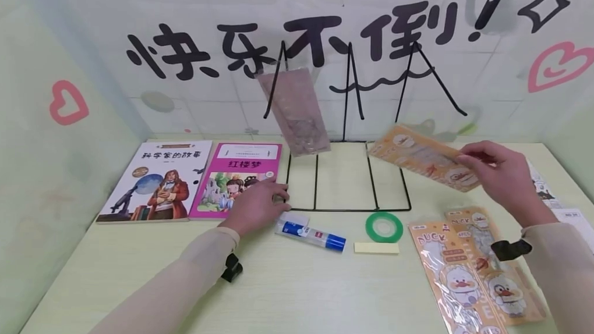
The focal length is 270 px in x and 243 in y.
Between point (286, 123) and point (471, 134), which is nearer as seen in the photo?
point (286, 123)

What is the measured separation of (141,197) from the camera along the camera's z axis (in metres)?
0.576

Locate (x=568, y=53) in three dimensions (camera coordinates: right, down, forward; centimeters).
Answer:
(48.2, -22.4, 42.3)

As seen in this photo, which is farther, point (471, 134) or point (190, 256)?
point (471, 134)

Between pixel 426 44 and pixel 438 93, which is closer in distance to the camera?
pixel 426 44

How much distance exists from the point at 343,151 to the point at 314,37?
286 mm

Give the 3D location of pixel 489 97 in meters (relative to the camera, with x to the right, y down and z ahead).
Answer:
(0.401, -0.160, 0.518)

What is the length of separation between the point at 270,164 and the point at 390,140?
0.298 m

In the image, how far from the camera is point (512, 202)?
0.340 metres

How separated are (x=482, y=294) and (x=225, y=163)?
0.545m

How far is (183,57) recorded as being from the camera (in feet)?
1.601

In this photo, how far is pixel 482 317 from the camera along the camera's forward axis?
38.7cm

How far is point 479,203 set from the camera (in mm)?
517

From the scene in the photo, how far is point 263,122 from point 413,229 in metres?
0.411

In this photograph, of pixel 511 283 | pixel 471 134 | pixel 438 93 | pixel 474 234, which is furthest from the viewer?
pixel 471 134

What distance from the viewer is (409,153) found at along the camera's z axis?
412 mm

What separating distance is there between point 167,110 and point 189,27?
24.2 centimetres

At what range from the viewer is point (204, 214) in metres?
0.545

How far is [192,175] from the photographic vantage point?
0.604 meters

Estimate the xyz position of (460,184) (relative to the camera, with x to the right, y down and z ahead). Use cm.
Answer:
(28.4, 3.3, 44.8)

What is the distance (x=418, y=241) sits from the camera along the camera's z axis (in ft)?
1.568

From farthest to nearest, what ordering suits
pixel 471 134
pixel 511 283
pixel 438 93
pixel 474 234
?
pixel 471 134
pixel 438 93
pixel 474 234
pixel 511 283

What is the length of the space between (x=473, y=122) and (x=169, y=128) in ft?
2.339
